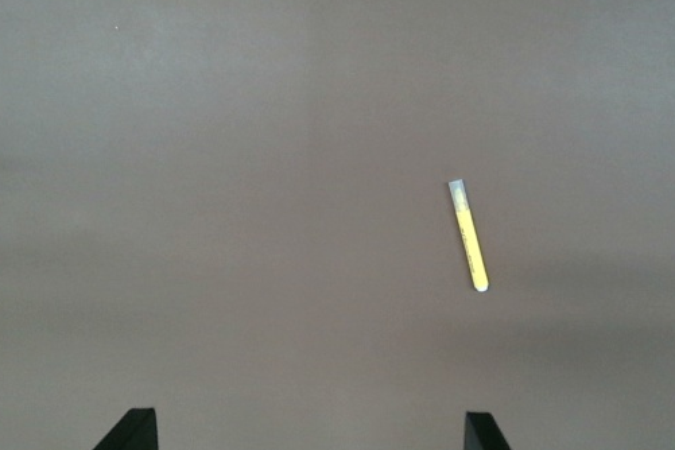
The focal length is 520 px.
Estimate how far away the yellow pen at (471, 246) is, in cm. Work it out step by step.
Real size ≈ 13.4 cm
Edges: (454, 179), (483, 292)
Size in pixels = sqrt((483 - 454)^2 + (292 - 179)^2) = 117 px
Depth = focal length * real size / size in pixels = 520 * 13.4 / 117 = 59.6 cm
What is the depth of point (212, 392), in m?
0.647
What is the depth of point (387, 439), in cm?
64.8
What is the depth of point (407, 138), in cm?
57.7
